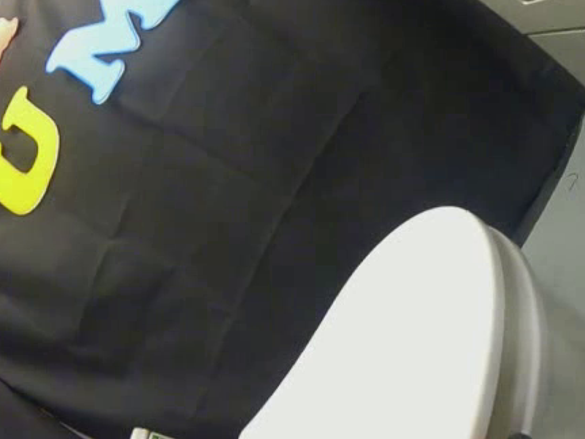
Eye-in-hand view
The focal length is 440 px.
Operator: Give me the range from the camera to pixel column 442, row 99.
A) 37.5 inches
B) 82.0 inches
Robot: A)
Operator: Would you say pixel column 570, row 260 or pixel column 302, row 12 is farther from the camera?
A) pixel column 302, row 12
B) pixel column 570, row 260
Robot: A)
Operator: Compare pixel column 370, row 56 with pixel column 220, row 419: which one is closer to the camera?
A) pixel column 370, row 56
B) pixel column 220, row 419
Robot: A)
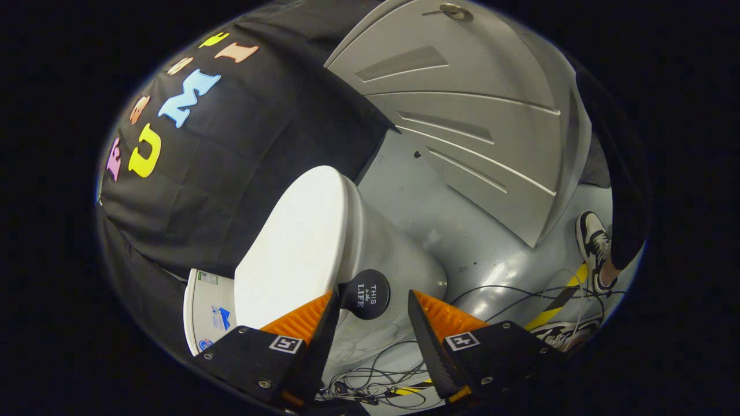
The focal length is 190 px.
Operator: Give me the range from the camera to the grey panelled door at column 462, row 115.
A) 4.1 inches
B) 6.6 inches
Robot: B)
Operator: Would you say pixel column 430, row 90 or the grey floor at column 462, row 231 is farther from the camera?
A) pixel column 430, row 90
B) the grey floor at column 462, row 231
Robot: B)
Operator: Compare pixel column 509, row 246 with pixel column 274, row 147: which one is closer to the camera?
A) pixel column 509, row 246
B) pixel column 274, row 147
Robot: A)
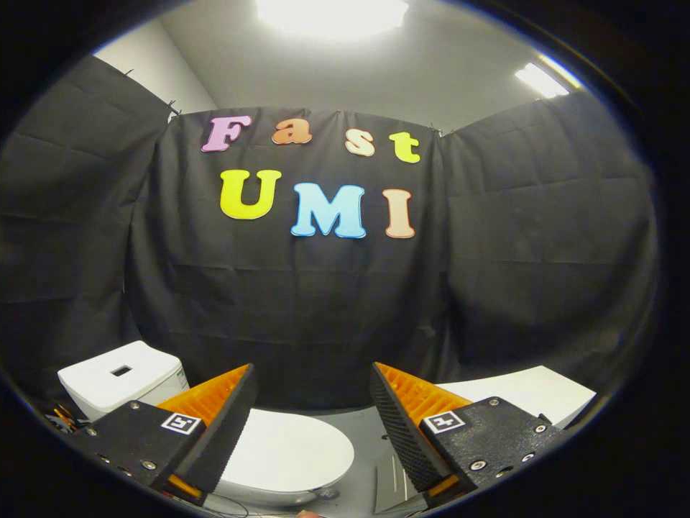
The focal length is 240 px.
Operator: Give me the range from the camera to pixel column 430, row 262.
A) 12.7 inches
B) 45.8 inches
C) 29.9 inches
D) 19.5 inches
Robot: B)
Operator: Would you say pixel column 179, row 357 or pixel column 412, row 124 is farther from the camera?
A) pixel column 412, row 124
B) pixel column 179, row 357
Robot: A)
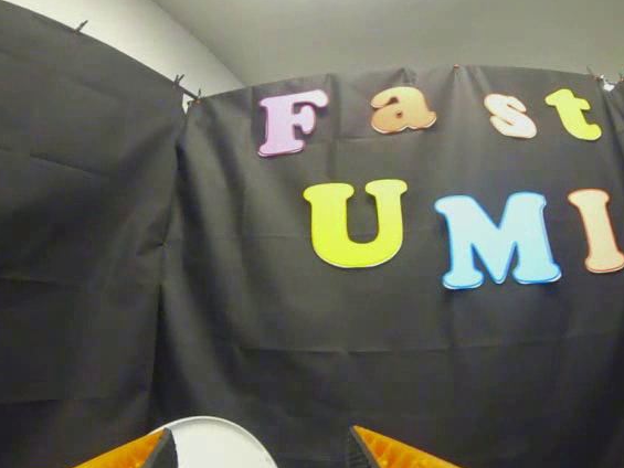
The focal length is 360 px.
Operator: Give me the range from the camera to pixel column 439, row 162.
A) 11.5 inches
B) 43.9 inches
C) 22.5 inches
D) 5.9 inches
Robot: B)
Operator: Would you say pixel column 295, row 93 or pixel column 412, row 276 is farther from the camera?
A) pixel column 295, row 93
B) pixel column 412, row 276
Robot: A)
